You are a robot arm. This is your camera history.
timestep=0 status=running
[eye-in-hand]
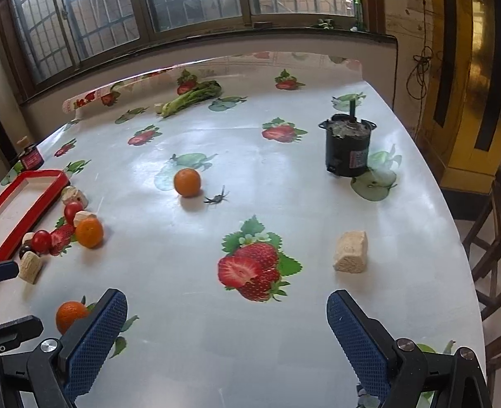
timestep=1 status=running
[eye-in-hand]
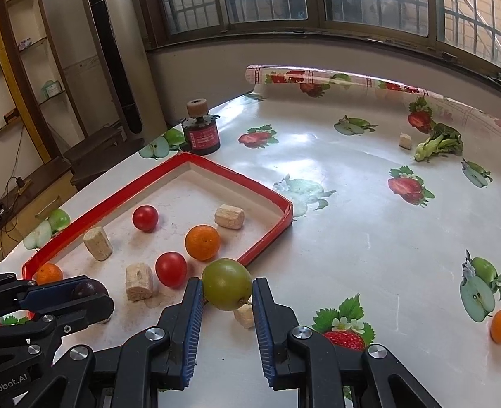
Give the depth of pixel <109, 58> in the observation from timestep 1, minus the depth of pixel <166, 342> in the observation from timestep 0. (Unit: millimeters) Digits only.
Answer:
1249
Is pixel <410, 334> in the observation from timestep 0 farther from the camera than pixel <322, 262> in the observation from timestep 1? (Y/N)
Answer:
N.
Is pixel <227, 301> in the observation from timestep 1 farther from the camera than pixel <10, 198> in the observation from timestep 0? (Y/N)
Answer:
N.
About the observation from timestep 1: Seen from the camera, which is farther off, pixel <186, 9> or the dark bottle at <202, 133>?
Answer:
pixel <186, 9>
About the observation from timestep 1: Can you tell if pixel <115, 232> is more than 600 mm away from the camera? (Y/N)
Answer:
N.
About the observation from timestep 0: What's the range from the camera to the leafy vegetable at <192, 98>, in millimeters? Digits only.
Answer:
548
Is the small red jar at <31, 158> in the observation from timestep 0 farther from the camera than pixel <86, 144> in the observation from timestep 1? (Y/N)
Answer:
N.
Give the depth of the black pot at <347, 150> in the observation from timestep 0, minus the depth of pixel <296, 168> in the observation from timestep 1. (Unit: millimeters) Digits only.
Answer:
-81
